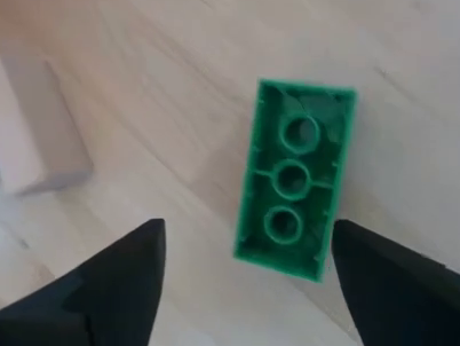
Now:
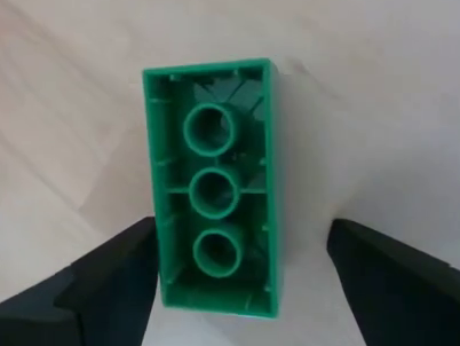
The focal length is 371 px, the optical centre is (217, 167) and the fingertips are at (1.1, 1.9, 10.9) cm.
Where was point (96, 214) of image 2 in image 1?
[203, 190]
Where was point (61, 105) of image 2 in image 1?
[182, 100]
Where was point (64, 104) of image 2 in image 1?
[185, 99]
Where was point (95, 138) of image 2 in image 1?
[207, 126]
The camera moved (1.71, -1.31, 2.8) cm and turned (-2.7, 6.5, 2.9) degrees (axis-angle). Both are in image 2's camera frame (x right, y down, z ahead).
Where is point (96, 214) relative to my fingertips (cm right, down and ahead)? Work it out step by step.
In image 1: (203, 190)
Lens distortion: small
Without the rotation = (203, 190) rotated by (2.7, -6.5, -2.9) degrees = (161, 174)
Disparity in x = 161 - 96 = 65 px
Pixels from centre = 161 - 217 = -56 px
Depth = (focal length * move right - pixels from centre * move ahead) / disparity = (371 * 1.71 - (-56) * 2.8) / 65 = (634.41 - (-156.8)) / 65 = 791.21 / 65 = 12.2 cm
Right of the camera = (x - centre x) * depth / focal length = (96 - 217) * 12.2 / 371 = -4.0 cm
Down from the camera = (y - centre y) * depth / focal length = (214 - 167) * 12.2 / 371 = 1.5 cm
From the fingertips = (right, down, depth) - fingertips = (-4.0, 1.5, 12.2) - (1.1, 1.9, 10.9) = (-5.1, -0.4, 1.3) cm
If I closed now, would that point be between the fingertips? no
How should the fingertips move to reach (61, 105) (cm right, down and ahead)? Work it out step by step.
In image 1: (182, 100)
Lens distortion: small
Without the rotation = (182, 100) rotated by (2.7, -6.5, -2.9) degrees = (134, 83)
Disparity in x = 134 - 61 = 73 px
Pixels from centre = 134 - 217 = -83 px
Depth = (focal length * move right - pixels from centre * move ahead) / disparity = (371 * 1.71 - (-83) * 2.8) / 73 = (634.41 - (-232.4)) / 73 = 866.81 / 73 = 11.9 cm
Right of the camera = (x - centre x) * depth / focal length = (61 - 217) * 11.9 / 371 = -5.0 cm
Down from the camera = (y - centre y) * depth / focal length = (105 - 167) * 11.9 / 371 = -2.0 cm
From the fingertips = (right, down, depth) - fingertips = (-5.0, -2.0, 11.9) - (1.1, 1.9, 10.9) = (-6.1, -3.9, 1.0) cm
If I closed now, would that point be between the fingertips? no
